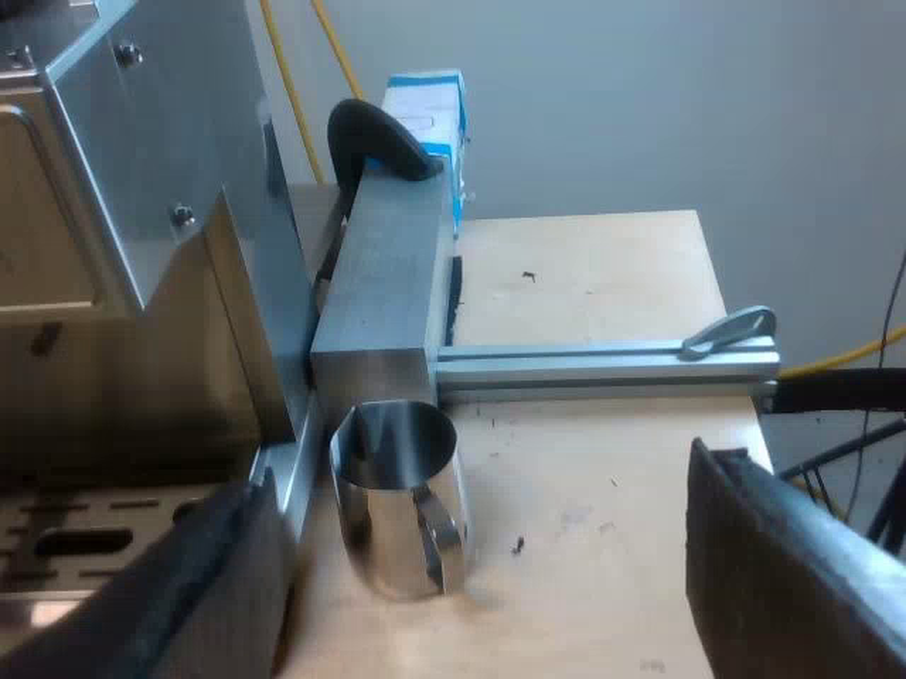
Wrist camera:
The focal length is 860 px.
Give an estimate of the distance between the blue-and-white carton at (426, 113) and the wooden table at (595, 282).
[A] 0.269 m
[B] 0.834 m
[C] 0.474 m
[A]

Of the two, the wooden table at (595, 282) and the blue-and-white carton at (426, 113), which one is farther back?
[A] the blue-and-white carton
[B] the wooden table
[A]

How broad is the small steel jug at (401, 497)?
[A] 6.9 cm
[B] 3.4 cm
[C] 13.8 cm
[A]

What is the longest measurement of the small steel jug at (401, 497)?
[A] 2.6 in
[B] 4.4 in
[B]

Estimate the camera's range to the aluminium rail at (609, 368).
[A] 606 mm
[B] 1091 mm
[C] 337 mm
[A]

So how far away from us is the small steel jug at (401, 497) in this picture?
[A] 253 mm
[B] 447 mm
[B]

